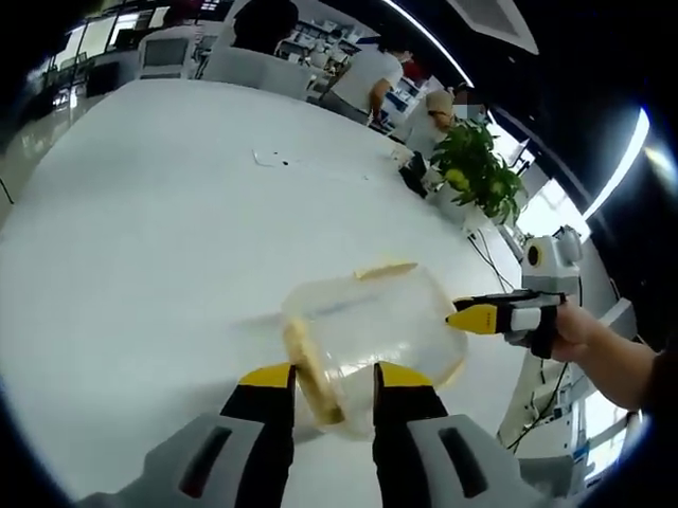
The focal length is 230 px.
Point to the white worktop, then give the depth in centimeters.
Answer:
(158,243), 16.5 centimeters

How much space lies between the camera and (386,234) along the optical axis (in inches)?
14.83

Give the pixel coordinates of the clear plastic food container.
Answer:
(373, 330)

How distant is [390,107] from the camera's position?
13.983ft

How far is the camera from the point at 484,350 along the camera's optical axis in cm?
33.9

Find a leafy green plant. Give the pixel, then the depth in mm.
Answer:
[477,164], 522 mm

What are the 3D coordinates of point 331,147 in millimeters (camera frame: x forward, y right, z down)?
(510, -11, -287)

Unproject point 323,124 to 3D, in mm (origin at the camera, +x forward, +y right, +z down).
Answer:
(628, -38, -447)

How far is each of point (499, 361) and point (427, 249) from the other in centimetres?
30.2

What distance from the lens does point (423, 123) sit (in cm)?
112.8

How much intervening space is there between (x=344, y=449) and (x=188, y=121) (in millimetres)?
549

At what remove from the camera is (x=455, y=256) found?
0.50 meters

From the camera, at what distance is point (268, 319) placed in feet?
0.61

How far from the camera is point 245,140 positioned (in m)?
0.34

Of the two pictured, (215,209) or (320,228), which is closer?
(215,209)

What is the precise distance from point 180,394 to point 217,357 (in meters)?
0.04

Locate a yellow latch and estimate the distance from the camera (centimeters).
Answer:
(307, 365), 10.8 centimeters

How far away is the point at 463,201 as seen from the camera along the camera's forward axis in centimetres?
58.8

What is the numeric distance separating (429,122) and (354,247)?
1285 mm

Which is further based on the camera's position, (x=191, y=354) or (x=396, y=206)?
(x=396, y=206)

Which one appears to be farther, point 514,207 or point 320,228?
point 514,207
